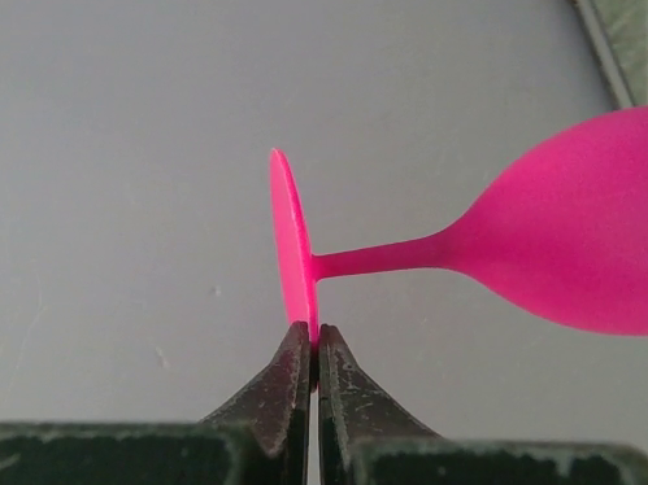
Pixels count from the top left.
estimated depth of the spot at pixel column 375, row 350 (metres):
0.343
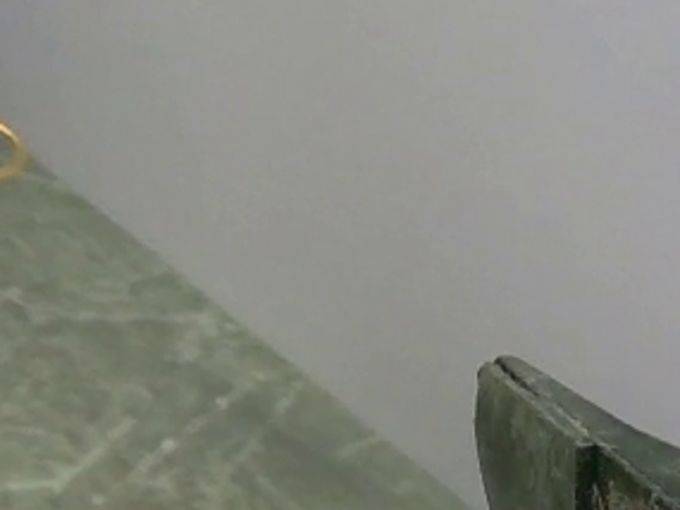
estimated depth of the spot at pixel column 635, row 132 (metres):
0.634
